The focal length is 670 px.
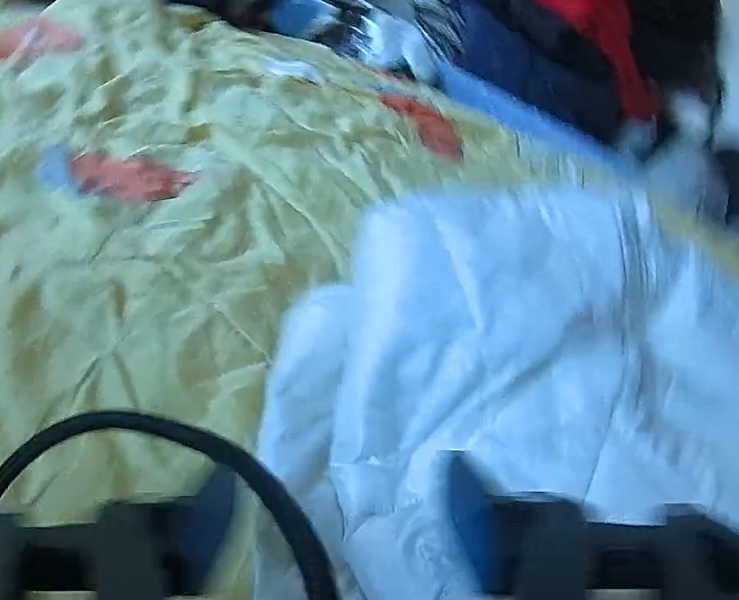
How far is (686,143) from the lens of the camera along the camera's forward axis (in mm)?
1748

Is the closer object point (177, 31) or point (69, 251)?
point (69, 251)

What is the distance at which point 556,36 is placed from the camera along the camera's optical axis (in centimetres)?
150.6

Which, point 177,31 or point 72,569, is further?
point 177,31

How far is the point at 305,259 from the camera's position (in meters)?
0.340

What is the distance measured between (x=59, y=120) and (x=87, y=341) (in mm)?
183

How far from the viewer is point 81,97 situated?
1.251ft

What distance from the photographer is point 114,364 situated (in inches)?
8.94

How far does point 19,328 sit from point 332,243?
188 millimetres

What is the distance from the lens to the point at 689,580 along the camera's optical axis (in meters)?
0.073

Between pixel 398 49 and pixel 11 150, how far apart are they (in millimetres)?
667

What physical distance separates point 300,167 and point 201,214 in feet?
0.367

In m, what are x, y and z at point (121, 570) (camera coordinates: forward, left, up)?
(0.076, 0.031, -0.034)

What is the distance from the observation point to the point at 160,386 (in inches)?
9.01

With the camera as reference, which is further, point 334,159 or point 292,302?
point 334,159

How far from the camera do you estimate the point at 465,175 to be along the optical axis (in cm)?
57.6

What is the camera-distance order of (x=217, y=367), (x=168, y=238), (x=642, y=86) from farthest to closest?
(x=642, y=86)
(x=168, y=238)
(x=217, y=367)

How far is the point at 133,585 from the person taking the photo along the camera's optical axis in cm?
7.2

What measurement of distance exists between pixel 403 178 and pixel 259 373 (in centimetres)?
27.7

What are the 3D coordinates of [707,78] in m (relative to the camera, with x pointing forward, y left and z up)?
(1.770, -1.033, 0.674)

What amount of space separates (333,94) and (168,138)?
23.8 cm

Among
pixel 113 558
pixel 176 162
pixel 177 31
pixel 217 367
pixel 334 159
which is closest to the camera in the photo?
pixel 113 558

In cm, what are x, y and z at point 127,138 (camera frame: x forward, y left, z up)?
(36.7, 14.1, 9.5)
